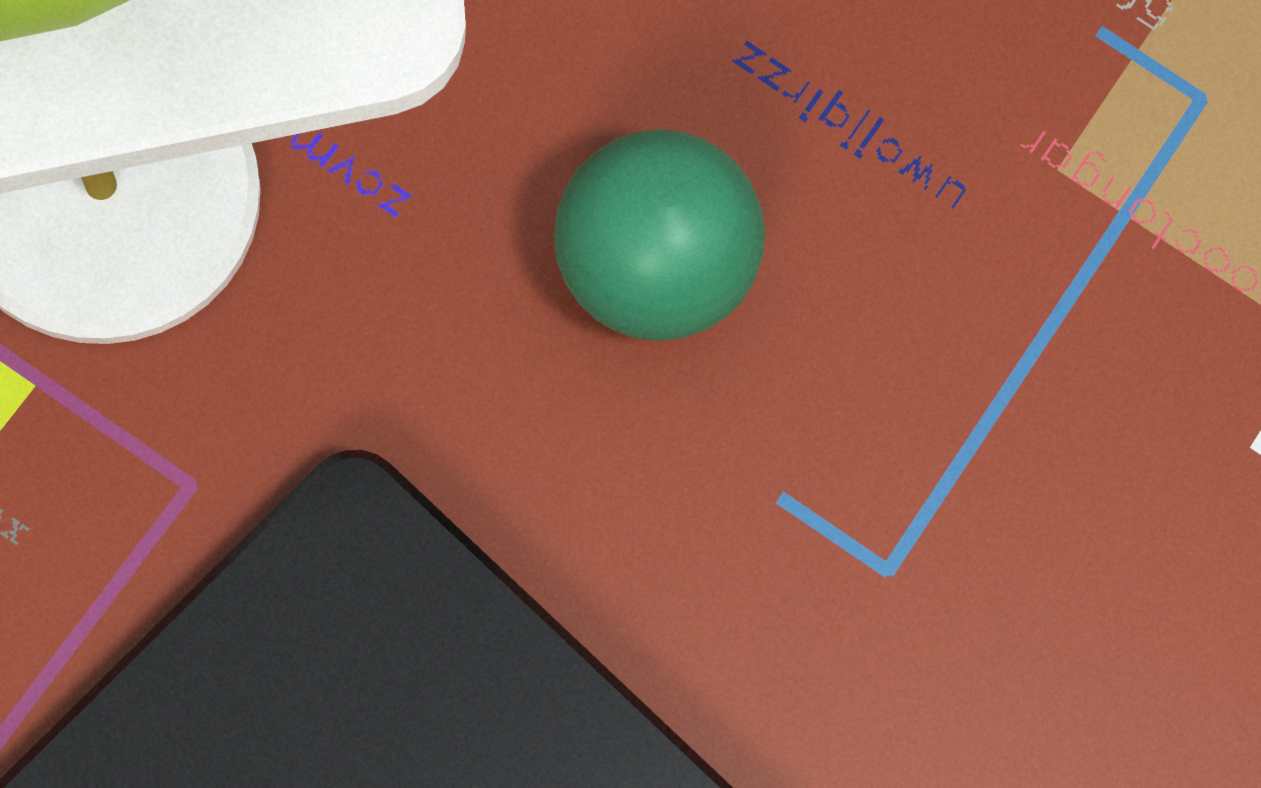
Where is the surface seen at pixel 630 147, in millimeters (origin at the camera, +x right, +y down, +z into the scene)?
(0, -46, 468)

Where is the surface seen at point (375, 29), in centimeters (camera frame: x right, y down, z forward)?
(-3.6, -5.2, 36.0)

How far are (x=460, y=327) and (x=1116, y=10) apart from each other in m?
0.150

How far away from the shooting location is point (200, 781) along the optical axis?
0.455m

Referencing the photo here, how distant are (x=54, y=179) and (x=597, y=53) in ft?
0.567

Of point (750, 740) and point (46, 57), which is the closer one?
point (46, 57)

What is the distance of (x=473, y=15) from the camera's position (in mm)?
508

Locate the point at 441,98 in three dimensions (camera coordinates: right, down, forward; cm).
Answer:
(-3.7, -5.9, 50.3)

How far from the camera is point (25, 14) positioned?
0.320 m

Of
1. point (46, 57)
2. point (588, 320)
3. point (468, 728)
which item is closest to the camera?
point (46, 57)

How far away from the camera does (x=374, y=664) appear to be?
46.2cm

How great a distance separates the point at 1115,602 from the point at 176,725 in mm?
179

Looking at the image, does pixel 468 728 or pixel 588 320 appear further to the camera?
pixel 588 320

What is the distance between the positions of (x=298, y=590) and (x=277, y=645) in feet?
0.036

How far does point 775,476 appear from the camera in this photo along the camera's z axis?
0.489m

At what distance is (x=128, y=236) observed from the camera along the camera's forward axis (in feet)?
1.585

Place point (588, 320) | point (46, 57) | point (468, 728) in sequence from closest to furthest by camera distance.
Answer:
point (46, 57)
point (468, 728)
point (588, 320)

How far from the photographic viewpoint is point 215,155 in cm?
48.8

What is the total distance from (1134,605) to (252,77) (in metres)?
0.217

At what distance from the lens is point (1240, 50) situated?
51.9 cm

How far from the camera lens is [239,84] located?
1.170 feet

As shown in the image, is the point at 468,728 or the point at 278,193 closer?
the point at 468,728

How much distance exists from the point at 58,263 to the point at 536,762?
0.430ft
